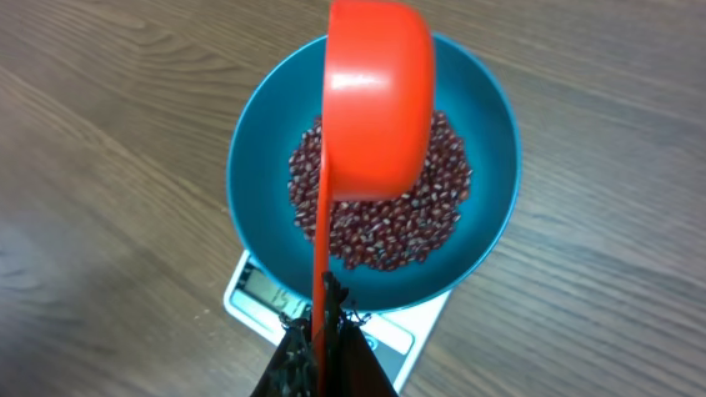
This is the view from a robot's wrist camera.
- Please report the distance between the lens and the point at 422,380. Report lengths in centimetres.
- About 29.4 centimetres from the camera.
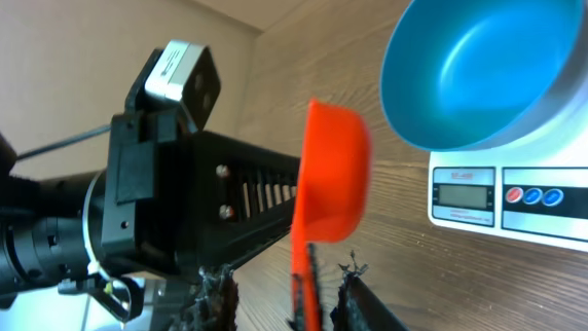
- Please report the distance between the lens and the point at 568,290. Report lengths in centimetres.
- About 26.1 centimetres from the camera.
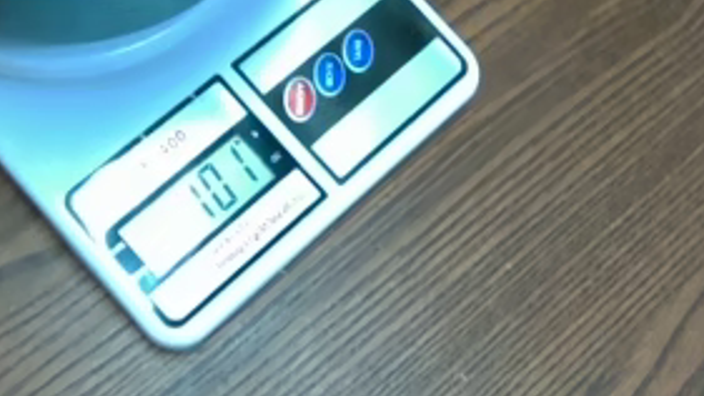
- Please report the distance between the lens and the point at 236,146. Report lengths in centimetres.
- About 26.8 centimetres from the camera.
